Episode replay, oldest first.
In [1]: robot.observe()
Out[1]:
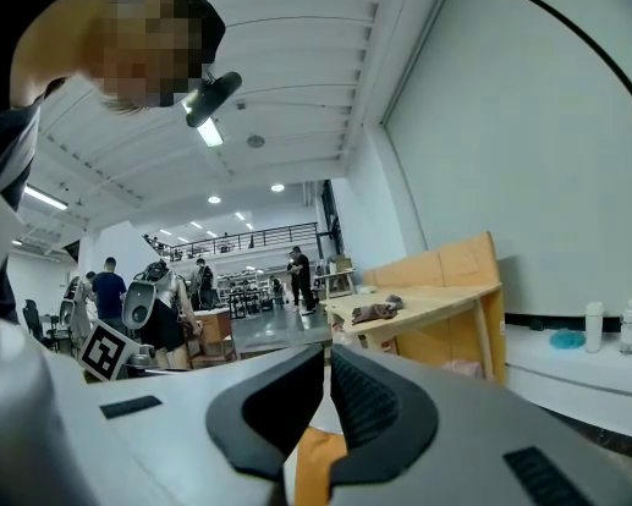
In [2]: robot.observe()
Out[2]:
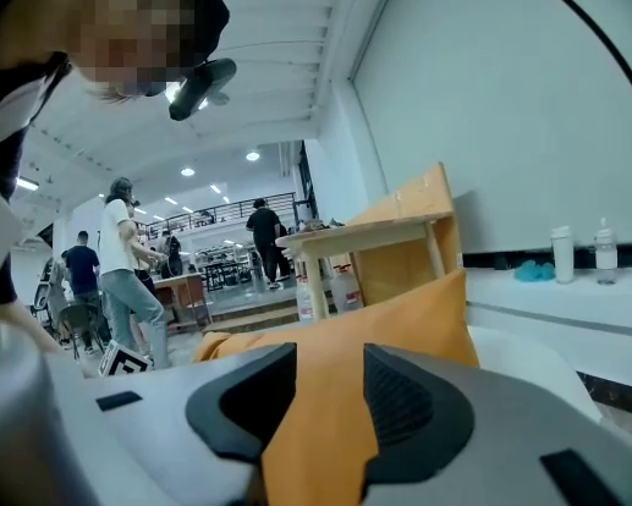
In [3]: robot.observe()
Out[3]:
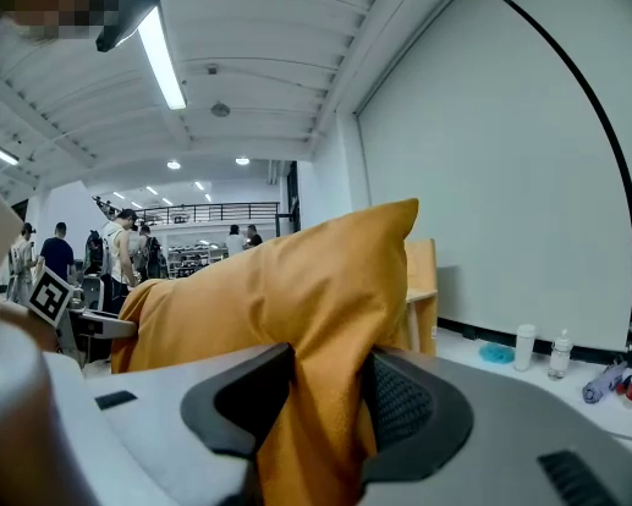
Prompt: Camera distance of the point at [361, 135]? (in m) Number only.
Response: 1.81

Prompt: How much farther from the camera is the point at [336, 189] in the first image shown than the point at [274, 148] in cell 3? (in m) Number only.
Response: 1.17

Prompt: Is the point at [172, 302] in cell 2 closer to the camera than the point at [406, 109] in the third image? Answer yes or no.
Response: no

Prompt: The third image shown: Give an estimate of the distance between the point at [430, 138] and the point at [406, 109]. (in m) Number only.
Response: 0.39

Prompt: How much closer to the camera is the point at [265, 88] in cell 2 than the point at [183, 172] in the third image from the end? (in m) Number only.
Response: 0.56

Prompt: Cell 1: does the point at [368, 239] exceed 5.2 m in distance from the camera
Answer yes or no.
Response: no

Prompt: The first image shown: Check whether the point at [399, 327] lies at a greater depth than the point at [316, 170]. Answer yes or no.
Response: no

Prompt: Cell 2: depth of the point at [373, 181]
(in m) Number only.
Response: 1.62

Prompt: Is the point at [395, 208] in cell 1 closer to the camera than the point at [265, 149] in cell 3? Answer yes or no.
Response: yes

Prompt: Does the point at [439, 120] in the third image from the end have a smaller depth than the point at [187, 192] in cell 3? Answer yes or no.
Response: yes

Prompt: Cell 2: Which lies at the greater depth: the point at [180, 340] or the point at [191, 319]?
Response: point at [191, 319]

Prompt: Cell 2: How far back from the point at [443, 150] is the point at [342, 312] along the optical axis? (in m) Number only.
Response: 0.88

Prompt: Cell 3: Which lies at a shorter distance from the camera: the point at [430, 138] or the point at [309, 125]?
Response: point at [430, 138]

